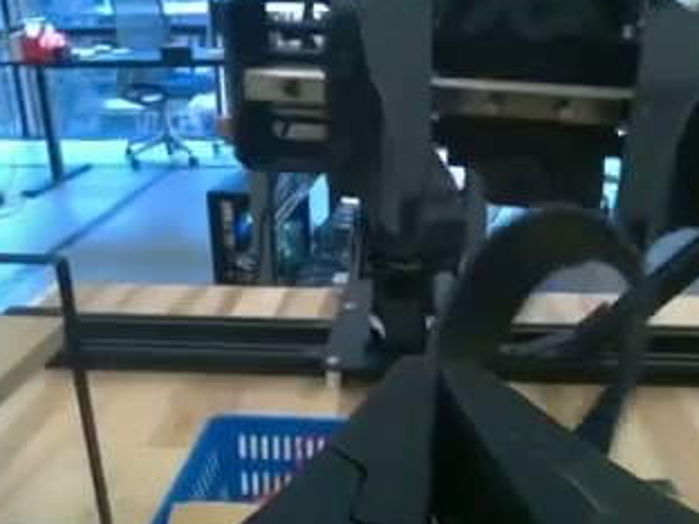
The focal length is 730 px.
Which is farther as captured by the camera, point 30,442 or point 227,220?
point 227,220

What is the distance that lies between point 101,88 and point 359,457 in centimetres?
479.1

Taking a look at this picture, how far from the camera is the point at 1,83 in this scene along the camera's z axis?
15.193ft

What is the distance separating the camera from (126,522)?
0.448m

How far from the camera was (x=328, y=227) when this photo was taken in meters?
2.839

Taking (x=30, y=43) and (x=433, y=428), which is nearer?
(x=433, y=428)

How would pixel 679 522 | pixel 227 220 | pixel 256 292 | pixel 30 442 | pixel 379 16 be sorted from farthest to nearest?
pixel 227 220, pixel 256 292, pixel 30 442, pixel 379 16, pixel 679 522

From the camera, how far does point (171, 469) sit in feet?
1.634

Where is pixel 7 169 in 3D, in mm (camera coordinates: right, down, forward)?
(-2131, -581, 4573)

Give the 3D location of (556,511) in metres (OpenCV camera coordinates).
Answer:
(0.018, 0.021, 0.061)

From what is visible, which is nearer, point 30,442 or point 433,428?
point 433,428

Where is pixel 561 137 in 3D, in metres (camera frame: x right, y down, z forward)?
(0.063, -0.037, 0.214)

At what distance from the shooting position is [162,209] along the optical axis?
3.932 metres

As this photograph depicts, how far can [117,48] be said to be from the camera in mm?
4477

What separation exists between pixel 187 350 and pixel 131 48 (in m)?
4.252

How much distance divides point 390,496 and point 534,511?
0.012 metres

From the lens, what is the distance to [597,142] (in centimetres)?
21.2

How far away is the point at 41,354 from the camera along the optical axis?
1.163 feet

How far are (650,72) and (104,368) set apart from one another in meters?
0.561

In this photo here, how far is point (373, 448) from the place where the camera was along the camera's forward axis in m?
0.074

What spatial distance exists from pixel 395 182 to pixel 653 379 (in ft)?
1.628

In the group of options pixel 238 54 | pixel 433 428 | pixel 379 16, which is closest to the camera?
pixel 433 428

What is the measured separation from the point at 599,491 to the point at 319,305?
675mm
